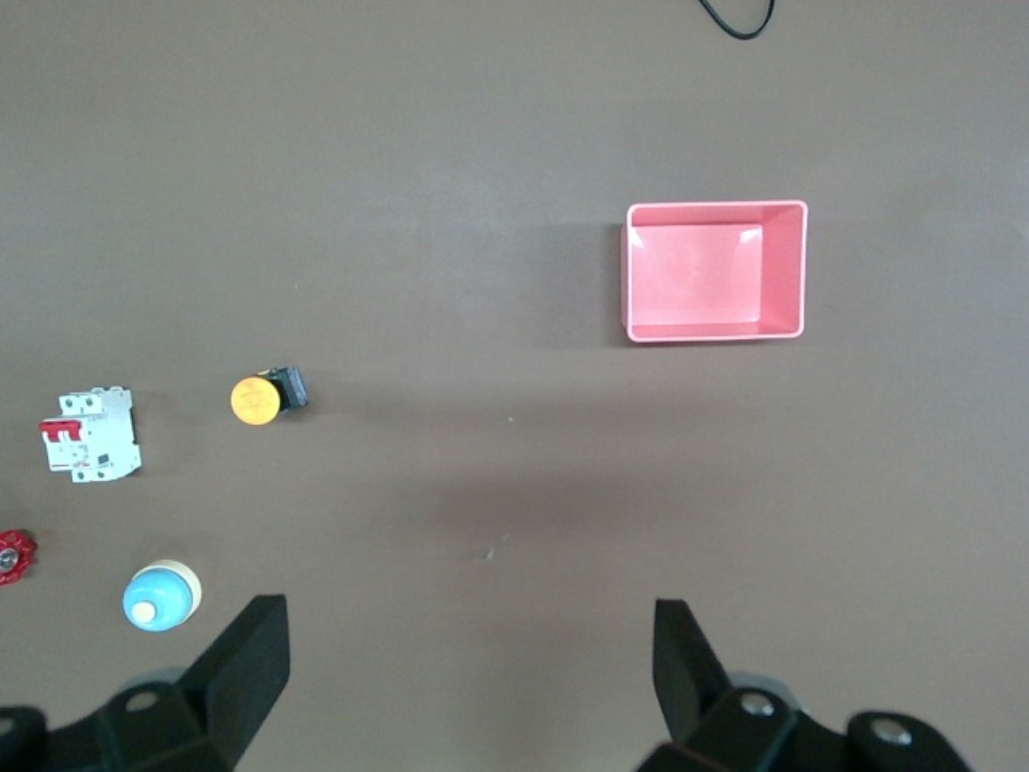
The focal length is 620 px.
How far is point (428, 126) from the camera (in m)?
0.544
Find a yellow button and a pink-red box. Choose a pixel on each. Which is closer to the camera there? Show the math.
Yellow button: at (254, 401), depth ≈ 49.5 cm
Pink-red box: at (713, 272), depth ≈ 56.3 cm
Compare the depths: 49.5 < 56.3
Answer: yellow button
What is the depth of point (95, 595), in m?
0.598
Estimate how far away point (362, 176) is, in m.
0.549
